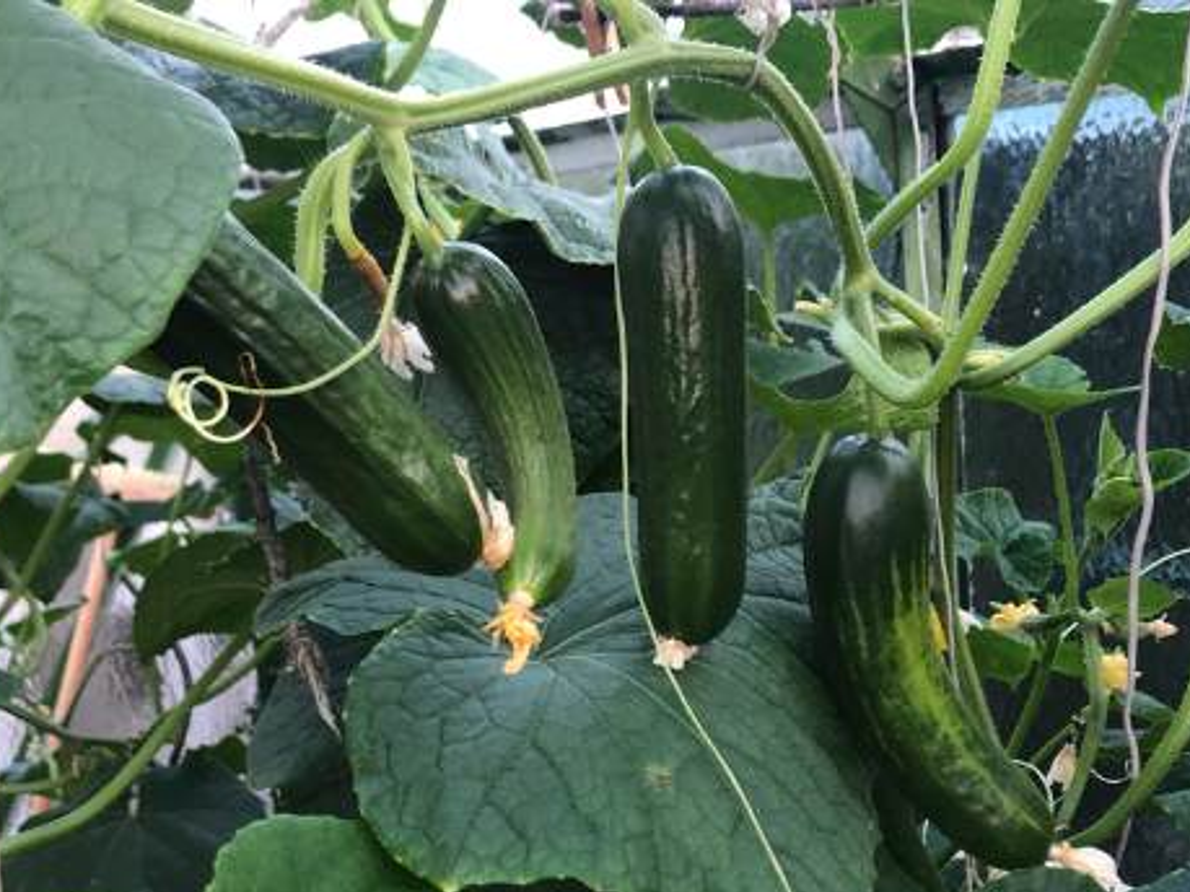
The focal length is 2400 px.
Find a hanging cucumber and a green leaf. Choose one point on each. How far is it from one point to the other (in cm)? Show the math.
Hanging cucumber: pixel (685, 405), depth: about 78.0 cm
Green leaf: pixel (631, 758), depth: about 76.4 cm
Gap across the image: about 11.5 cm
Depth gap = 78.0 - 76.4 = 1.6 cm
Distance = sqrt(gap across the image^2 + depth gap^2) = sqrt(11.5^2 + 1.6^2) = 11.6 cm
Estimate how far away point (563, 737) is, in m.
0.767
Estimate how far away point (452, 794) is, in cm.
75.4
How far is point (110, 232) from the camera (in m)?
0.624
